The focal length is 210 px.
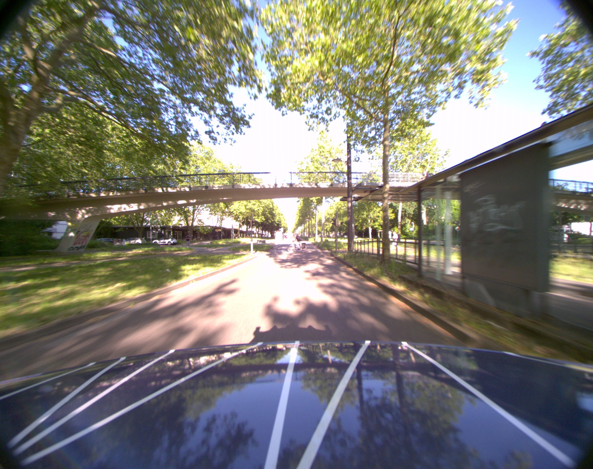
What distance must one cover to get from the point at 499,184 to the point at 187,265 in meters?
11.7

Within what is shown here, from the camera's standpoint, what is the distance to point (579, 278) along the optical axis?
6.54m

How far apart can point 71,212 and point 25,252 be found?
386 centimetres

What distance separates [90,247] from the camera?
69.8ft

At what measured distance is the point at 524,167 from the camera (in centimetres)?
269

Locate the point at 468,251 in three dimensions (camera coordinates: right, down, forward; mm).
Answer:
(2978, 252, 3626)

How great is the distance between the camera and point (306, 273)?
9.00m

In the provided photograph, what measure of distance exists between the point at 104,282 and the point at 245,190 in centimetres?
1162

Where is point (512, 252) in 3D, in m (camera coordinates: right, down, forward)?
(2.96, 0.22, 2.87)

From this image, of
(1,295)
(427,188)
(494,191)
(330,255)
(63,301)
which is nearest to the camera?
(494,191)

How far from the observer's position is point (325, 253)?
1810 cm

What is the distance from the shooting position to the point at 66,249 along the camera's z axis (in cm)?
1681

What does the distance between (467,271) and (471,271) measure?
0.28ft

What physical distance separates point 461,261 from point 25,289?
11.4 meters

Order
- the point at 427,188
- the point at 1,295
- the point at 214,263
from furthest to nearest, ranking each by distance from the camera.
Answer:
the point at 214,263 > the point at 1,295 > the point at 427,188

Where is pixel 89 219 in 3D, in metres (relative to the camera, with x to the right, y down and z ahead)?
(-17.26, -1.40, 17.28)

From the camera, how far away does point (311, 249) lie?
76.7ft

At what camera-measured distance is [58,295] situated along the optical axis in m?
5.65

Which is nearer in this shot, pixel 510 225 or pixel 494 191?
pixel 510 225

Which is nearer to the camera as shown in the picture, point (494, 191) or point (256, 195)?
point (494, 191)

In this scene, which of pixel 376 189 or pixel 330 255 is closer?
pixel 330 255

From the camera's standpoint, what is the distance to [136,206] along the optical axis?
17161 millimetres

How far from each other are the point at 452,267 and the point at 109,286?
1003 cm
